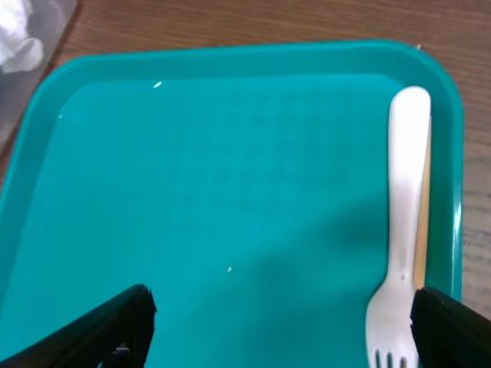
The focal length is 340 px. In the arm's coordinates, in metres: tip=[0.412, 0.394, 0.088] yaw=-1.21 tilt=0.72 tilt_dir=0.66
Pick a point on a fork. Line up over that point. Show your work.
Fork: at (389, 337)
Where the gripper would land: (323, 287)
Offset right in the picture ≈ 0.032 m
Offset up in the picture ≈ -0.021 m
Picture right, in the arm's axes = (cos(yaw), sin(yaw)) = (cos(-1.21), sin(-1.21)) = (0.353, -0.936)
Picture up, in the arm's axes = (-sin(yaw), cos(yaw)) = (0.936, 0.353)
Move = offset right * picture right + offset up * picture up = 0.032 * (0.353, -0.936) + (-0.021) * (0.936, 0.353) = (-0.008, -0.037) m
Target = tip + move = (0.412, 0.394) + (-0.008, -0.037) = (0.404, 0.357) m
Length of the move = sqrt((-0.008)^2 + (-0.037)^2) = 0.038 m
Already lined up (within 0.02 m)? 0.038 >= 0.02, so no
